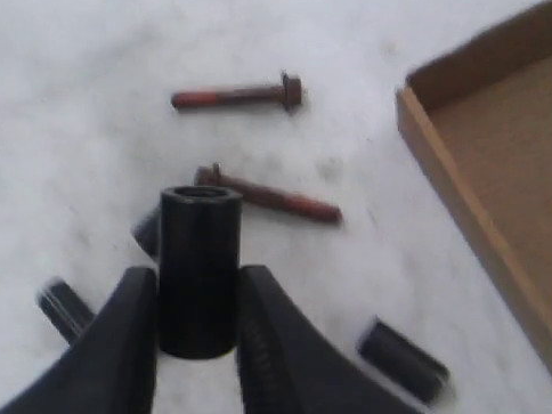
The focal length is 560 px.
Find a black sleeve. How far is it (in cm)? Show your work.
Pixel: (201, 269)
Edges: (194, 360), (201, 188)
Apparent span = sqrt((201 - 194)**2 + (360 - 188)**2) = 172 px
Actual span ~ 3.6 cm
Depth = focal length * actual span / apparent span = 560 * 3.6 / 172 = 11.7 cm
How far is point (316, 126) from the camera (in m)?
0.28
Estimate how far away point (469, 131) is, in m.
0.27
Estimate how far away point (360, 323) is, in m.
0.25
